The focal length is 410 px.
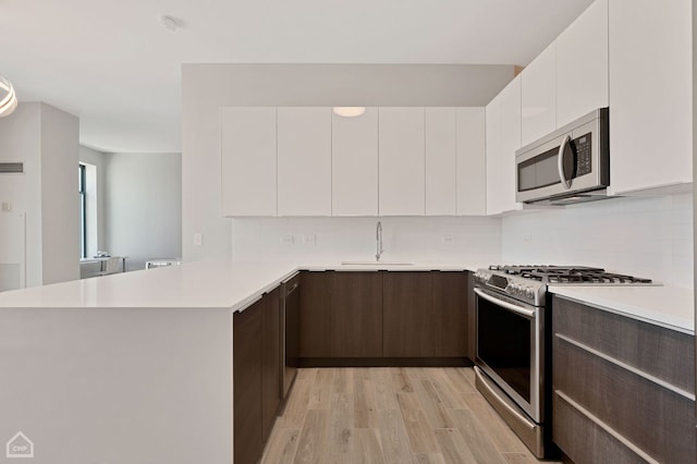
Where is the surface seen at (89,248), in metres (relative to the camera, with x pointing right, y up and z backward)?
(-5.22, -0.34, -8.34)

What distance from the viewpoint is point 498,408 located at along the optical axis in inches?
95.1

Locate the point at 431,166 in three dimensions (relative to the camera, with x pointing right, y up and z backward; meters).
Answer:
(0.73, 0.57, -3.60)

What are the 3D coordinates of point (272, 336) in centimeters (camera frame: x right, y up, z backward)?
(-39, -53, -211)

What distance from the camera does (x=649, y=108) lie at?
1624mm

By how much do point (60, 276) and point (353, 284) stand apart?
4669 millimetres

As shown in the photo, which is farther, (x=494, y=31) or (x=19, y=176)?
(x=19, y=176)

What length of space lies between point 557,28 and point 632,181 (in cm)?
207

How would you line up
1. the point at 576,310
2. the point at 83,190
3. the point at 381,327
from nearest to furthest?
1. the point at 576,310
2. the point at 381,327
3. the point at 83,190

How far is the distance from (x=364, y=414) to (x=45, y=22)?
3.70m

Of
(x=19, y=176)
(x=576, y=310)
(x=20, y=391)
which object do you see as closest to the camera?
(x=20, y=391)

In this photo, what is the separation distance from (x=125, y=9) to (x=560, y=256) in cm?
357

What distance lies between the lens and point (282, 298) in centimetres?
241

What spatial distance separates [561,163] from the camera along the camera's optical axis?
212 centimetres

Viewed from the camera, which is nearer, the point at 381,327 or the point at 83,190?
the point at 381,327

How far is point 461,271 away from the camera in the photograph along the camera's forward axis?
129 inches

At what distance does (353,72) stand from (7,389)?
352 centimetres

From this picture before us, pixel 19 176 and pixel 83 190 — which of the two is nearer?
pixel 19 176

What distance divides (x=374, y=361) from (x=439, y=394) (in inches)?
27.5

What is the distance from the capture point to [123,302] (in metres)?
1.36

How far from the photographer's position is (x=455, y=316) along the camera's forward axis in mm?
3260

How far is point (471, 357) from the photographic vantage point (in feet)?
10.4

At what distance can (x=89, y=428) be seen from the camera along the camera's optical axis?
128 centimetres
